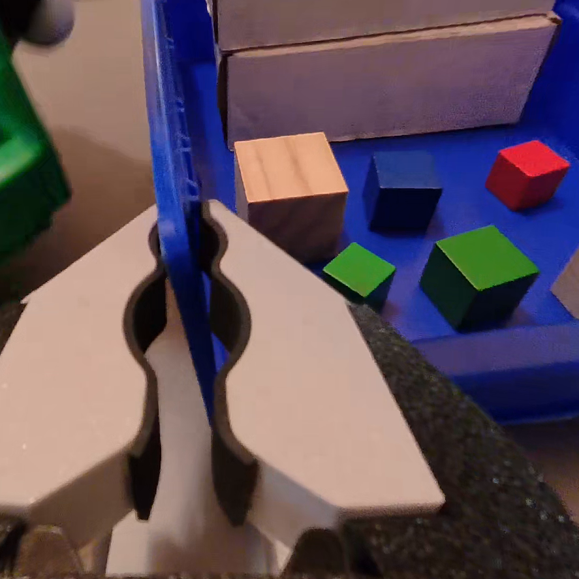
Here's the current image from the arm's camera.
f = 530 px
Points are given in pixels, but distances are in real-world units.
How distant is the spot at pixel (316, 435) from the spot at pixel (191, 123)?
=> I'd say 9.4 in.
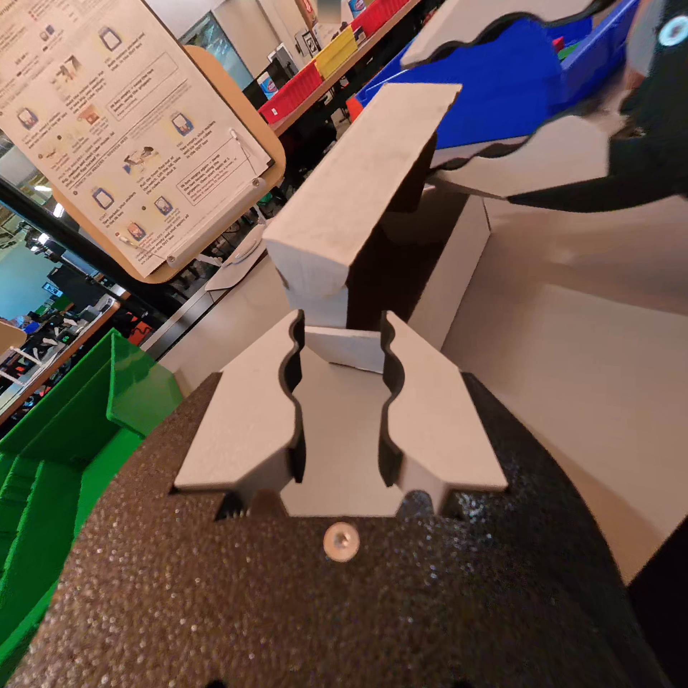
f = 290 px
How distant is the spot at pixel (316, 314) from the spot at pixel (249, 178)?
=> I'd say 16.3 in.
